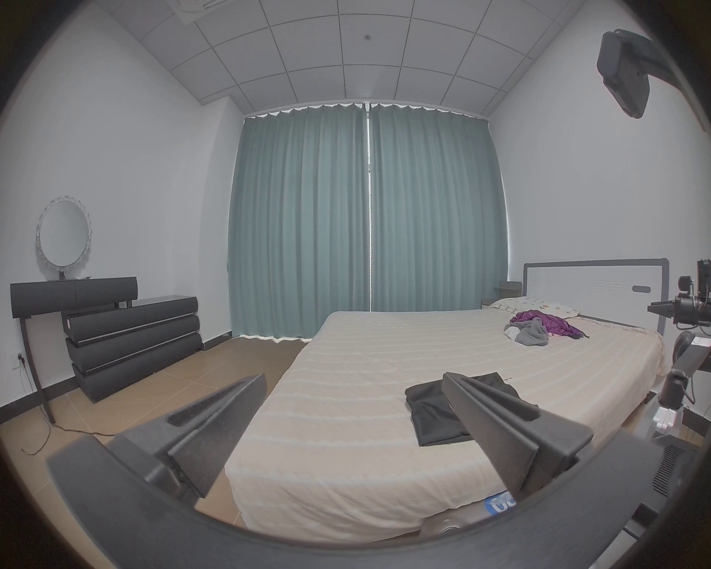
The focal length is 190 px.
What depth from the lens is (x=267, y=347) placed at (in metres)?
1.840

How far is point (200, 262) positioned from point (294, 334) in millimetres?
1240

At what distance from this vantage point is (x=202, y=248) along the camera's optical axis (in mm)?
1582

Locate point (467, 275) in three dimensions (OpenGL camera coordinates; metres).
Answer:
(1.254, 0.106, -1.952)

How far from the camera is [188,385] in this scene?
0.971m

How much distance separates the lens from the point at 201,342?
1563 mm

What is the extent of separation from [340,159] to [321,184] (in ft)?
1.183

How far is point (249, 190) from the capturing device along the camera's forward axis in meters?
1.950

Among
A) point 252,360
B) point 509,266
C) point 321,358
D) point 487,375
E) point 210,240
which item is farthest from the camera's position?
point 509,266

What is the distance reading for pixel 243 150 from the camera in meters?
1.910

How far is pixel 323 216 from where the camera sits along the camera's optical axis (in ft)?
6.404

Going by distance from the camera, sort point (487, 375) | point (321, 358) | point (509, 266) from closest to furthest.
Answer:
1. point (487, 375)
2. point (321, 358)
3. point (509, 266)

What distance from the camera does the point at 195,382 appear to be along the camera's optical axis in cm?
102.9

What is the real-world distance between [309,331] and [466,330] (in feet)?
5.122

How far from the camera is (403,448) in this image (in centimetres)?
28.9

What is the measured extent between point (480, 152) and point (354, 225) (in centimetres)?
189.4

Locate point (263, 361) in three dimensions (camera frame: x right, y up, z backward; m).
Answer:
(-0.805, -0.672, -1.524)

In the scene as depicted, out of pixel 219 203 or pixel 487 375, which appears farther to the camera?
pixel 219 203

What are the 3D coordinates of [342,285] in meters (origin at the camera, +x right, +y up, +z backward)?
(-0.128, -0.005, -1.991)

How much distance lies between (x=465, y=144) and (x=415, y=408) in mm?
2786

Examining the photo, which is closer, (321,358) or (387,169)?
(321,358)

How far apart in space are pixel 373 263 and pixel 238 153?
221.7cm

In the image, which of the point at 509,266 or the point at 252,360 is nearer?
the point at 252,360
